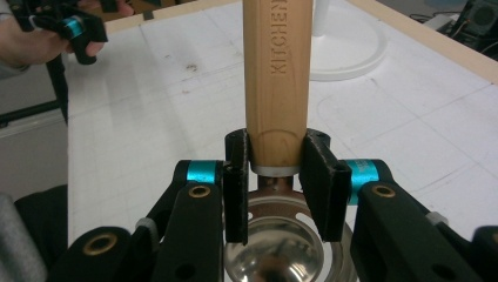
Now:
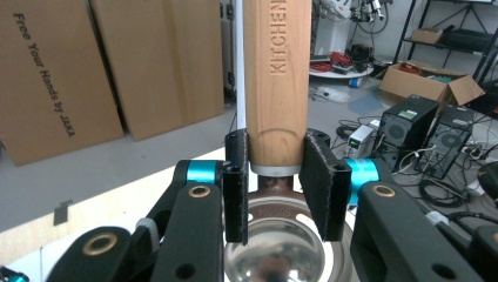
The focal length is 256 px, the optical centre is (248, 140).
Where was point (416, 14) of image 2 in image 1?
out of view
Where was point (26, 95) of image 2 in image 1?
out of view
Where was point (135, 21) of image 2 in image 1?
out of view
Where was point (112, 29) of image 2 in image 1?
out of view
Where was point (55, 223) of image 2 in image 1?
[145, 19]
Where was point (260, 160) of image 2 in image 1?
moved
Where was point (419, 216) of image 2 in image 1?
on the gripper
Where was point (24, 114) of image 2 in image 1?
out of view
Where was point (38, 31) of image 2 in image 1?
out of view
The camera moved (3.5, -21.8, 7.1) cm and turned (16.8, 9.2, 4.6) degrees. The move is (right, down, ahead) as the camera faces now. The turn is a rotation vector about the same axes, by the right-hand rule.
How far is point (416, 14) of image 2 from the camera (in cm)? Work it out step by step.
In image 1: out of view, so can't triangulate
Depth by eye ≈ 251.5 cm
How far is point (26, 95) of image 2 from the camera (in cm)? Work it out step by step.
In image 1: out of view, so can't triangulate
Depth by eye ≈ 135.8 cm
